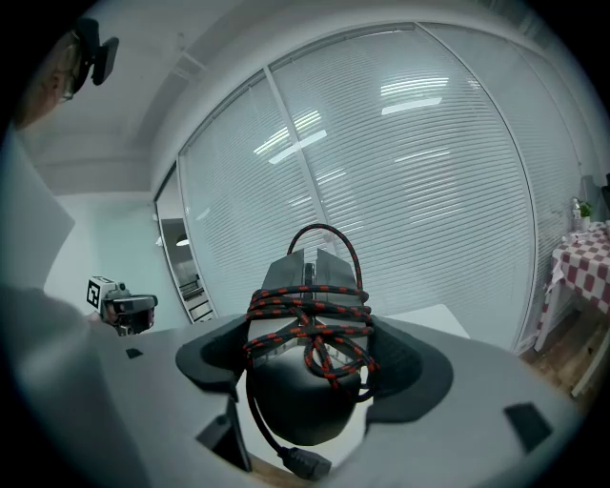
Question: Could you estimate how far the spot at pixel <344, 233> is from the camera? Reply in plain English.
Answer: The range from the camera to the spot at pixel <344, 233> is 650 millimetres.

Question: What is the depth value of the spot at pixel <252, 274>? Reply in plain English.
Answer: Along the camera's viewing axis, the spot at pixel <252, 274> is 895 millimetres out.

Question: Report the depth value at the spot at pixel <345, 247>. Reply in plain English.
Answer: Relative to the camera, the spot at pixel <345, 247> sits at a depth of 649 millimetres.

